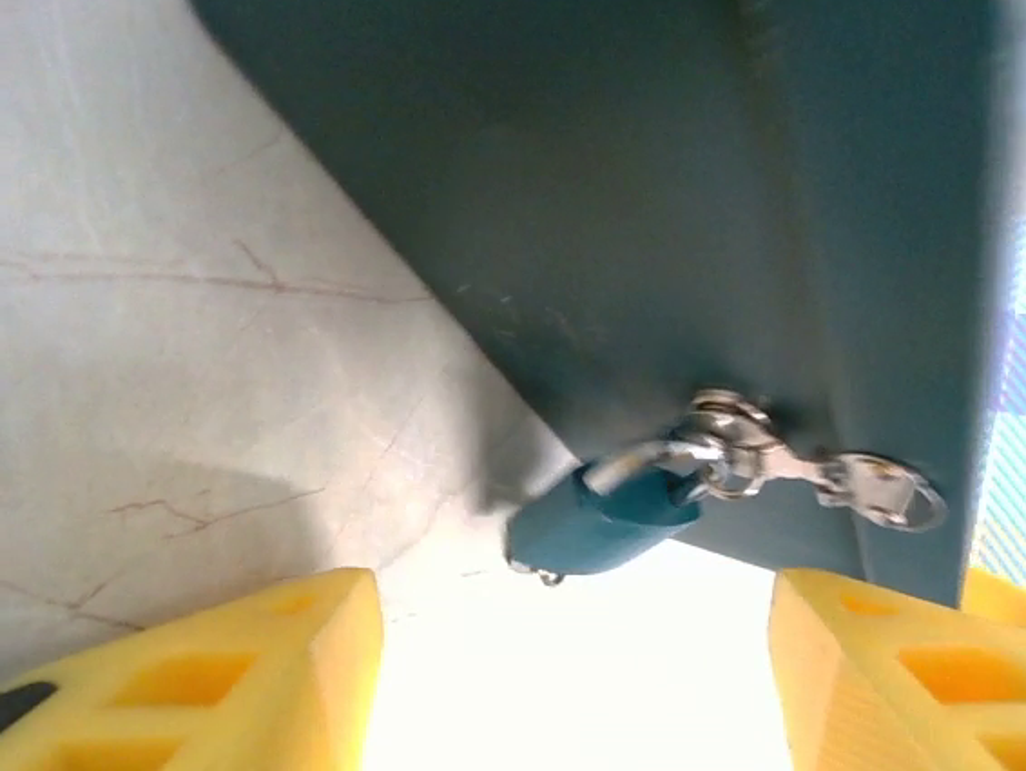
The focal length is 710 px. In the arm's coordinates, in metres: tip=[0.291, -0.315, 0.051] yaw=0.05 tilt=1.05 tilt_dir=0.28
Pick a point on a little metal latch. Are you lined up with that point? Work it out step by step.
Little metal latch: pixel (731, 434)
Where the gripper would land if lowered straight down: (385, 540)
Gap right in the picture: about 0.019 m
Gap up in the picture: about 0.020 m
Picture right, in the arm's axes = (cos(yaw), sin(yaw)) = (cos(0.05), sin(0.05)) = (0.999, 0.050)
Picture up, in the arm's axes = (-sin(yaw), cos(yaw)) = (-0.050, 0.999)
Move = gap right * picture right + gap up * picture up = 0.019 * (0.999, 0.050) + 0.020 * (-0.050, 0.999) = (0.018, 0.021) m
New position = tip + move = (0.291, -0.315) + (0.018, 0.021) = (0.309, -0.294) m
Distance to move = sqrt(0.018^2 + 0.021^2) = 0.028 m
Lined up (within 0.02 m)? 0.028 >= 0.02, so no
